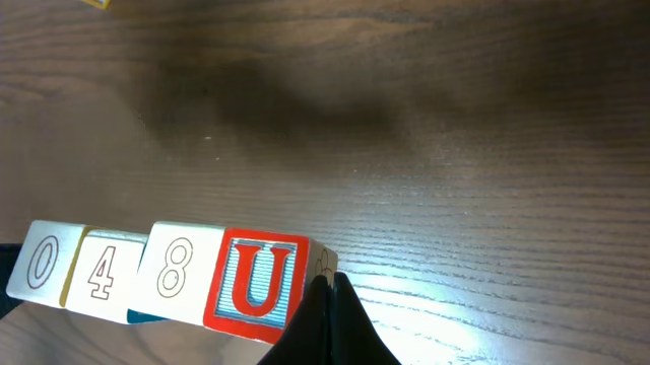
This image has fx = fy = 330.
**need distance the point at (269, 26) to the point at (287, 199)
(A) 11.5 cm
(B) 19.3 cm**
A

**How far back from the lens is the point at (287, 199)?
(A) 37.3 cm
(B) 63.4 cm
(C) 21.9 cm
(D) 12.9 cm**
C

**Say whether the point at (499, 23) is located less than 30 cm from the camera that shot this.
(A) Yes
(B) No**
A

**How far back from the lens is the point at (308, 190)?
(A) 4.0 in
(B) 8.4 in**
B

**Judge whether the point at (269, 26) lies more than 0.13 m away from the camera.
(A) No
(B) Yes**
B

